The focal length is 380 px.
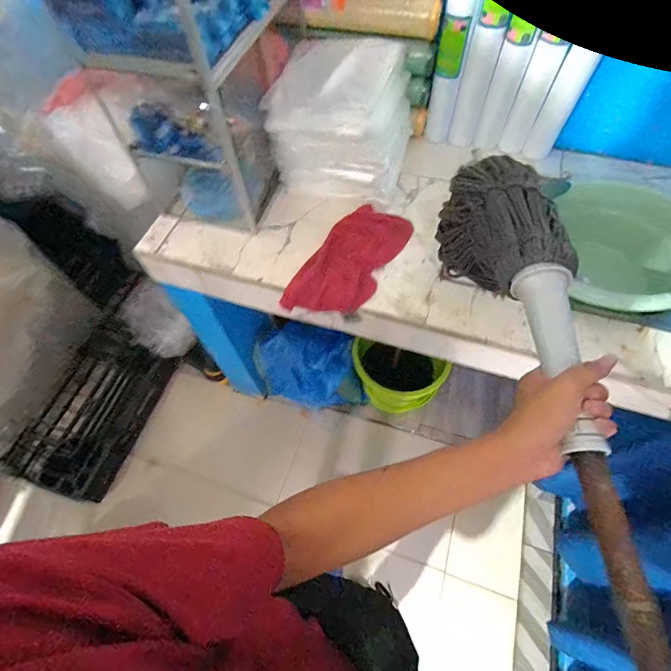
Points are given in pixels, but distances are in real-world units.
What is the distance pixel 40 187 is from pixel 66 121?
839 millimetres

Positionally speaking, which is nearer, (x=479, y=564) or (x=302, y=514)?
(x=302, y=514)

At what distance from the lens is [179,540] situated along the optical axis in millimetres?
247

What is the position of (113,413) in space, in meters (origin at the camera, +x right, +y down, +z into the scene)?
(-0.818, 0.285, 1.383)

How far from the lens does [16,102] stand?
96.4 cm

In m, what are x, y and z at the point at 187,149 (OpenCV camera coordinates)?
(-0.274, -0.344, 0.698)

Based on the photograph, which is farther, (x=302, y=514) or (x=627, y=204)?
(x=627, y=204)

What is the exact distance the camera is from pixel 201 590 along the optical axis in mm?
242

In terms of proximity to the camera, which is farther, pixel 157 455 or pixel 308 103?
pixel 157 455

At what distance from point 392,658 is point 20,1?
4.664 feet

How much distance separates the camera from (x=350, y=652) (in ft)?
1.341

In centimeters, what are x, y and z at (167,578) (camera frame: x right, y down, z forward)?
(-10.3, 14.8, 23.0)

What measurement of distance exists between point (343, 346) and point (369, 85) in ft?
2.271

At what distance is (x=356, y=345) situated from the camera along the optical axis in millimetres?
1240

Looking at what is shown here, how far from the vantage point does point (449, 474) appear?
339 millimetres

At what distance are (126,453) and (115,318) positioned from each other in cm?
53.6

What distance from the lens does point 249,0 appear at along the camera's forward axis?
581 mm

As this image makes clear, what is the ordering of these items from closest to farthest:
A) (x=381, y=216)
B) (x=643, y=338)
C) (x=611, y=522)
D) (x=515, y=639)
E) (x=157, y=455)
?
(x=611, y=522), (x=643, y=338), (x=381, y=216), (x=515, y=639), (x=157, y=455)

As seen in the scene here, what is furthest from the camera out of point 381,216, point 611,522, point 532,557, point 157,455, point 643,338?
point 157,455

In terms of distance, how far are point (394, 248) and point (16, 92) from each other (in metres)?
1.034

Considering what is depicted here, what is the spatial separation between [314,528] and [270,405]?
114.5cm

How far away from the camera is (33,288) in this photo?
106.8 centimetres

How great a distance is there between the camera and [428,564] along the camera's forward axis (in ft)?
3.929
